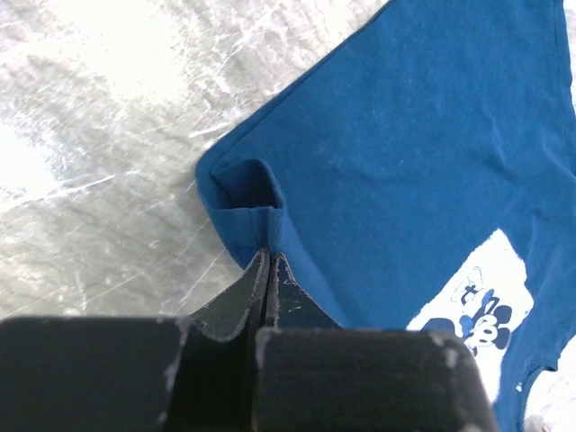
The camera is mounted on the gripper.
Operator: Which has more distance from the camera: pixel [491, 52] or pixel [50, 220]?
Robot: pixel [491, 52]
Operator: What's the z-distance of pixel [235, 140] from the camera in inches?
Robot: 9
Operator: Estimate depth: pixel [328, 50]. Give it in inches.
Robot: 9
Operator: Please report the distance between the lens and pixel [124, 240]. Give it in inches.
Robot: 8
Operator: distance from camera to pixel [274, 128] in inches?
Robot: 9
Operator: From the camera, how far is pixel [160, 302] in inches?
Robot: 9
